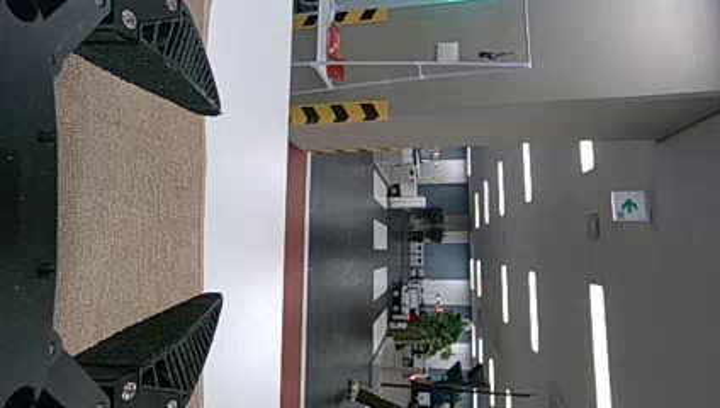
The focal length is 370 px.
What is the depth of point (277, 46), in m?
0.61
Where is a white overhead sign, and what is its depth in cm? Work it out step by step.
Location: (629, 199)
Edges: (612, 206), (646, 206)
Apparent size = 646 - 612 = 34 px
Real size ≈ 23.9 cm
Distance = focal length × real size / apparent size = 370 × 23.9 / 34 = 260.1 cm
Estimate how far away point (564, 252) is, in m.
4.64
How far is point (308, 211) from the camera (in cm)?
328.6
